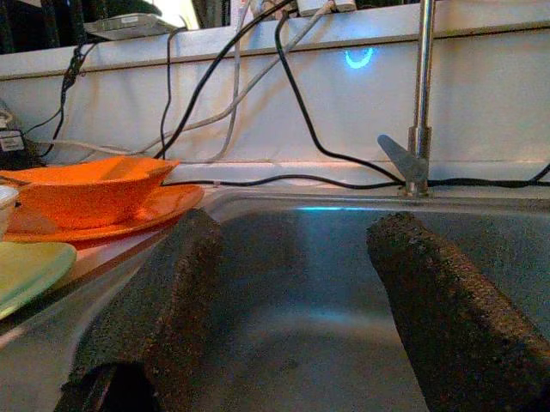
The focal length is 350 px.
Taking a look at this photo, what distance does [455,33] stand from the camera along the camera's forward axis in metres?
0.411

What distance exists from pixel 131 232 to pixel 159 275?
310mm

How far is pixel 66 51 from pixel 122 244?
1.369 ft

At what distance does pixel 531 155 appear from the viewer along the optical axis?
17.14 inches

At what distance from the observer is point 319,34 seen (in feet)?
1.446

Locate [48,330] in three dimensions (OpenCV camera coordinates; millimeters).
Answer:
(-127, 73, 197)

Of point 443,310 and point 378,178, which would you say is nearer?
point 443,310

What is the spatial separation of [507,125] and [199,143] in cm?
43.0

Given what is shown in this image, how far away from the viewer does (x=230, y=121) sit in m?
0.503

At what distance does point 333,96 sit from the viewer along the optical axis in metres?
0.469

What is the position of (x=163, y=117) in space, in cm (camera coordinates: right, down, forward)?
(-16.4, -12.9, 52.9)

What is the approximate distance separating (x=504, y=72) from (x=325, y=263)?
1.045ft

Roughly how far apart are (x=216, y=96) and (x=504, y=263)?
42.7 centimetres

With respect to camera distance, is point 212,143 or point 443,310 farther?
point 212,143

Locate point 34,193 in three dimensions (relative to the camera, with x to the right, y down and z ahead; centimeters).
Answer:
(-21.0, -0.7, 30.8)

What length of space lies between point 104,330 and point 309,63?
1.535 ft

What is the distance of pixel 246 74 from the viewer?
492 mm

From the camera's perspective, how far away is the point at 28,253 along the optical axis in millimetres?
267

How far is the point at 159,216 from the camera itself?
37.5 cm

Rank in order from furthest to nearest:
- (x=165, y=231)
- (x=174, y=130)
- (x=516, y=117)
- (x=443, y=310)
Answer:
(x=174, y=130)
(x=516, y=117)
(x=165, y=231)
(x=443, y=310)

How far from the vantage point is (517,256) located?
1.213ft

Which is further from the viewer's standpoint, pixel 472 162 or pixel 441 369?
pixel 472 162

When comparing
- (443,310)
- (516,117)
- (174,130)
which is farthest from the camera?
(174,130)
